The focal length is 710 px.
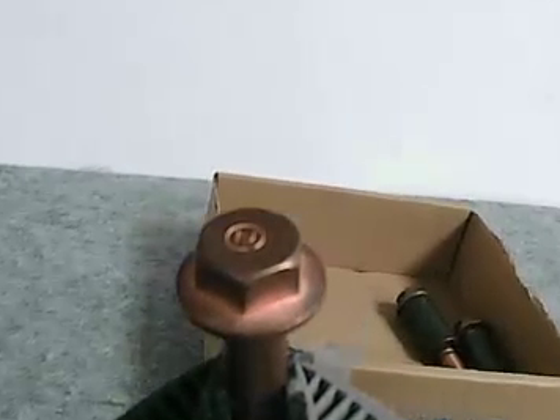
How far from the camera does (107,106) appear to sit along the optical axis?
1.468 ft

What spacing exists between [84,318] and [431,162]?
0.957ft

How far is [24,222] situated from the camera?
0.393 metres

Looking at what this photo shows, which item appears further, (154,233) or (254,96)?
(254,96)

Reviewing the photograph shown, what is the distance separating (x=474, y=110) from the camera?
1.668ft

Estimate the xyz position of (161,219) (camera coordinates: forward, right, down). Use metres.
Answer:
(0.427, -0.071, 0.006)

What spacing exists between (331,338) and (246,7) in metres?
0.209

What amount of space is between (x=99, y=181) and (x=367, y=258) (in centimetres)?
17.7

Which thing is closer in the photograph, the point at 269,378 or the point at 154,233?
the point at 269,378

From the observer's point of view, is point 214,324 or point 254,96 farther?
point 254,96

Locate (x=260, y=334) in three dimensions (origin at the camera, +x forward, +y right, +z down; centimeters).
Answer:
(10.4, -0.3, 1.8)

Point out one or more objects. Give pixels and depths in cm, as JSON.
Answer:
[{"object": "bolt", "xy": [250, 280], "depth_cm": 9.9}]

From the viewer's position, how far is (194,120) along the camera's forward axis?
46.5cm

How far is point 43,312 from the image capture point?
0.327 metres

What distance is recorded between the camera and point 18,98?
0.433m

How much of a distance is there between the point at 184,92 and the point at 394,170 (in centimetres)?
16.3

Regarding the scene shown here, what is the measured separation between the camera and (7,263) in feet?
1.167

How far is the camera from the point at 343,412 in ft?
0.361
